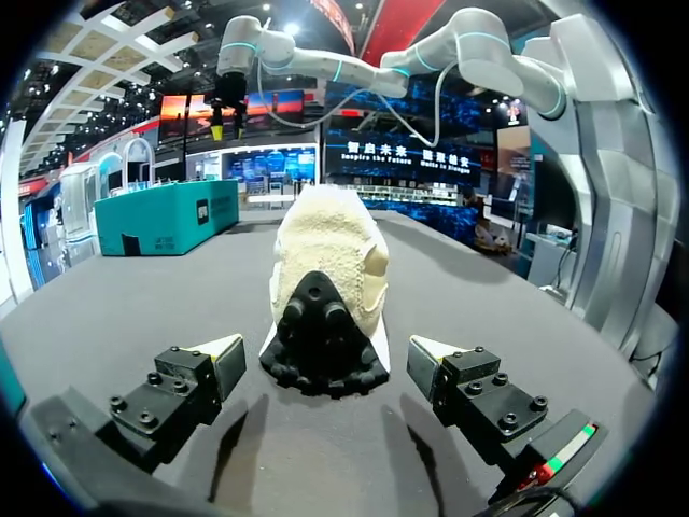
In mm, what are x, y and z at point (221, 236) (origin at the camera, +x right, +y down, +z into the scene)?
(-288, -53, 511)

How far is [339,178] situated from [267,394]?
241.4cm

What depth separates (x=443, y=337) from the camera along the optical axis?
0.587ft

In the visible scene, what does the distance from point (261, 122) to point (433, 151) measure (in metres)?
4.068

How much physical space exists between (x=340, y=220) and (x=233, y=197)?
2.072ft

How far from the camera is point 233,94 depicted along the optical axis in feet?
1.402

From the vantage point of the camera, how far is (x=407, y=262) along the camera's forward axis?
364 mm

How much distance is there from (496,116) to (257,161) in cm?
545.9

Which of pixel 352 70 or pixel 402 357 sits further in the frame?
pixel 352 70

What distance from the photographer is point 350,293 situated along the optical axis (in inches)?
4.32

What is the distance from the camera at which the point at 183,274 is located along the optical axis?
0.294 m

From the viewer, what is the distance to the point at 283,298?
4.53 inches

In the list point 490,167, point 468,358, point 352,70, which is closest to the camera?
point 468,358

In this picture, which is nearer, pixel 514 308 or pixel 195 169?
pixel 514 308

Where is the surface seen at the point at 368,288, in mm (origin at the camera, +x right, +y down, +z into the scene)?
(17, 16, 120)

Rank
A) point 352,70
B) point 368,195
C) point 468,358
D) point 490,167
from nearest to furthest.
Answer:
point 468,358 → point 352,70 → point 368,195 → point 490,167

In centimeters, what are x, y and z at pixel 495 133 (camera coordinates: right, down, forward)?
(329.1, -259.9, 335.1)

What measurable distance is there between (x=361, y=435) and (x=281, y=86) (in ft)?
19.123

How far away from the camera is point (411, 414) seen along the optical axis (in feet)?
0.359

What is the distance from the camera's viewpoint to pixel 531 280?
854 mm

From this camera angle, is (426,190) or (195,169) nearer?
(426,190)

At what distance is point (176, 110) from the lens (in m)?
3.678

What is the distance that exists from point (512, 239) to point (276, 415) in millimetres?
3825
